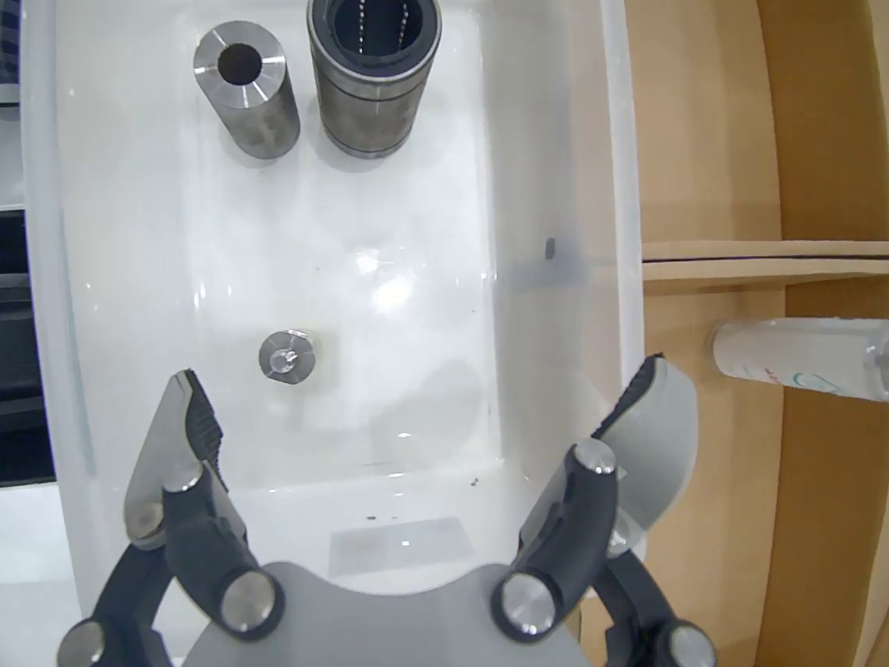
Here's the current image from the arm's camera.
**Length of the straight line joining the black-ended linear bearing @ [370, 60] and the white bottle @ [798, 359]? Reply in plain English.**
Straight-line distance, the black-ended linear bearing to the white bottle: 10.0 inches.

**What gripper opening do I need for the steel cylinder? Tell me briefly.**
The steel cylinder measures 1.4 inches across.

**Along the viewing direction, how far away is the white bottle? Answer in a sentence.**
The camera is separated from the white bottle by 7.2 inches.

